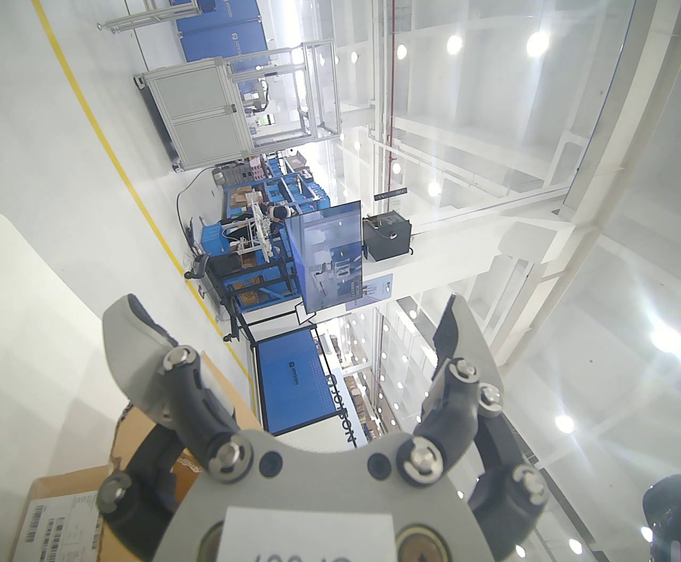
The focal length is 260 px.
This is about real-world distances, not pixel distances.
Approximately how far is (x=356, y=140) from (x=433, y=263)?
517.4cm

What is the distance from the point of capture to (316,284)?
2.69 meters

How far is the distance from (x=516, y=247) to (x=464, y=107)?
9.915ft

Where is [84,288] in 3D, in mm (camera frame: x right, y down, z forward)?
(-1116, 17, 1122)

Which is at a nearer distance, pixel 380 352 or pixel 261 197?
pixel 261 197

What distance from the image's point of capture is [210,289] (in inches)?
107.91

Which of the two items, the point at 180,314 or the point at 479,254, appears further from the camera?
the point at 479,254

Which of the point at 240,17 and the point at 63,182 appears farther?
the point at 240,17

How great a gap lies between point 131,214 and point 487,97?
5655mm

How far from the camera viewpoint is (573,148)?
3602 millimetres

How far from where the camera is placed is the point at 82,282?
43.86 inches

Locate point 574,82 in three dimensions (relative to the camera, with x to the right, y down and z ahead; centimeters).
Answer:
(341.8, -277.8, 309.9)

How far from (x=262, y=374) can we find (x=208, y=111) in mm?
2968

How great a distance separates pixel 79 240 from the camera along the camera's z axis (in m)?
1.15

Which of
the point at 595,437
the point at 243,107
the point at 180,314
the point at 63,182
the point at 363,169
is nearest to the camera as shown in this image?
the point at 63,182

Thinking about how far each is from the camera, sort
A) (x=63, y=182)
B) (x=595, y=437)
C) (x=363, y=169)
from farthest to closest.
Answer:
(x=363, y=169), (x=595, y=437), (x=63, y=182)

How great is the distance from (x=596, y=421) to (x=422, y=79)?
699.0 centimetres

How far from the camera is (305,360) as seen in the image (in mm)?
3204

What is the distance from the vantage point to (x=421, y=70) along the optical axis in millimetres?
5074

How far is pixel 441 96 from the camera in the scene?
4.93 m

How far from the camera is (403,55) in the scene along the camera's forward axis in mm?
5395

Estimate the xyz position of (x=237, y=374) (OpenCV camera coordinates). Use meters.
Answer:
(-1.006, 1.020, 2.864)

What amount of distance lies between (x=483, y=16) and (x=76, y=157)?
233.57 inches
